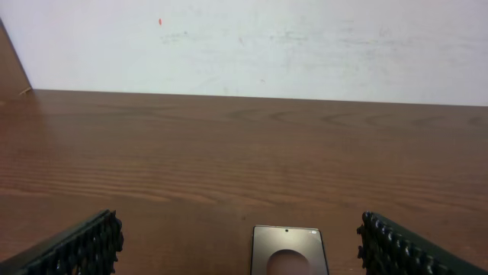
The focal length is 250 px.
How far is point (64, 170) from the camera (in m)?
0.361
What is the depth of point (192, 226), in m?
0.289
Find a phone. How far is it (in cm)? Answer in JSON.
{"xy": [287, 250], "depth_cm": 26.1}
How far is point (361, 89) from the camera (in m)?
0.598
